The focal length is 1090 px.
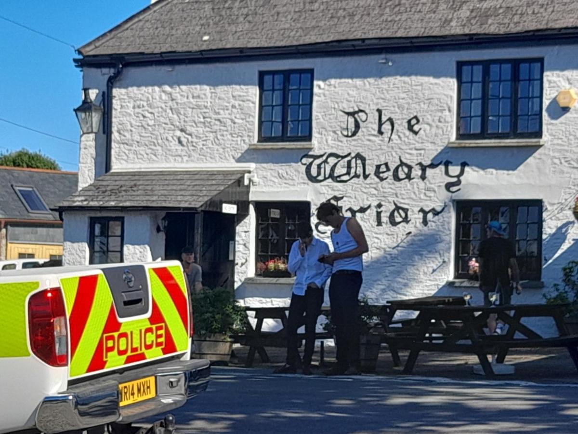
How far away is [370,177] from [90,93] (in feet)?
19.8

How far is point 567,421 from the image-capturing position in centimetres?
880

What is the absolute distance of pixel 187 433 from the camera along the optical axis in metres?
8.57

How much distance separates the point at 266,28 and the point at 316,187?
317 cm

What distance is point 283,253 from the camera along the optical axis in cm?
1981

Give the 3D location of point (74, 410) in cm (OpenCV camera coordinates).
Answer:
(-118, 106, 598)

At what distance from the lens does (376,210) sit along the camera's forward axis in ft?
62.1

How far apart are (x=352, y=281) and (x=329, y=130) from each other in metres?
7.03

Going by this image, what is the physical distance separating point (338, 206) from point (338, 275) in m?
6.49

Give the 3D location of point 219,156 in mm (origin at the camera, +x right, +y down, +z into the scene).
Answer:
(-1286, -1117, 20156)

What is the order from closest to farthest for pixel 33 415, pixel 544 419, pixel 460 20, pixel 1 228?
pixel 33 415 → pixel 544 419 → pixel 460 20 → pixel 1 228

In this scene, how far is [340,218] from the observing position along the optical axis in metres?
12.8

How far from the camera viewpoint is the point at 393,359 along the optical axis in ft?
46.4

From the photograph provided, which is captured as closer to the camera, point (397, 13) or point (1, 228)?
point (397, 13)

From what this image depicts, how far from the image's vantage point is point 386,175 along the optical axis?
62.0 feet

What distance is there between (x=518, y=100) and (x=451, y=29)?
1.66 meters

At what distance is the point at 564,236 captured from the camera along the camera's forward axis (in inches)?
693

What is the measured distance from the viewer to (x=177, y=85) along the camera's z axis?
2053cm

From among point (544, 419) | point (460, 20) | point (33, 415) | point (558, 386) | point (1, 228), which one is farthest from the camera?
point (1, 228)

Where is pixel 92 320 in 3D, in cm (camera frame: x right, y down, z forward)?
(-115, 60, 635)

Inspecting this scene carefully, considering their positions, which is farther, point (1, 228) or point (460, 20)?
point (1, 228)

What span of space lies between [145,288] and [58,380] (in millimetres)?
1108

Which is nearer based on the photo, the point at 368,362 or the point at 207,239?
the point at 368,362
